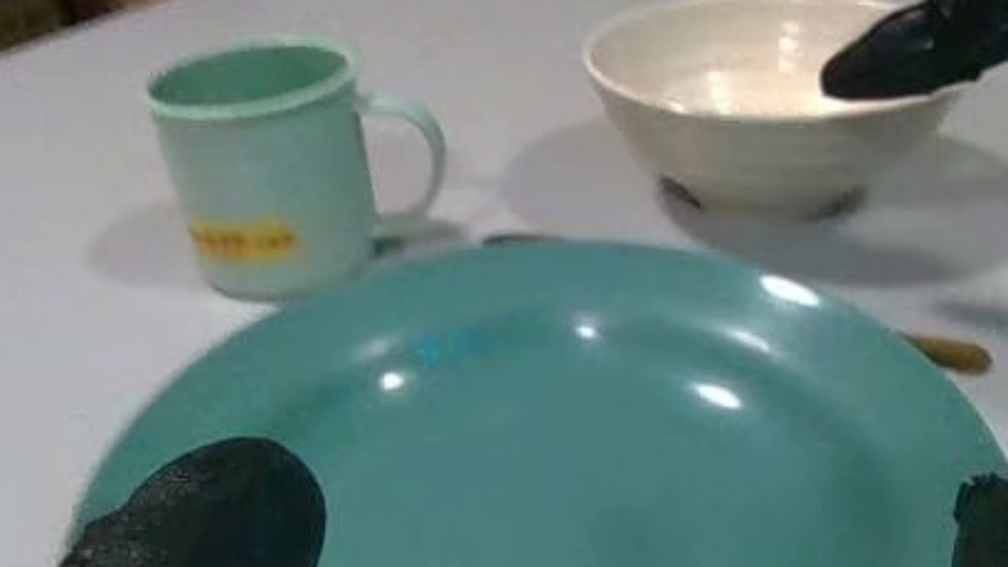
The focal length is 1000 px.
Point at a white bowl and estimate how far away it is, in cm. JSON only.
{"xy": [708, 80], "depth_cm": 47.2}
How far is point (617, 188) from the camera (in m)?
0.446
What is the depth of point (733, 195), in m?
0.398
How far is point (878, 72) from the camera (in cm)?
31.7
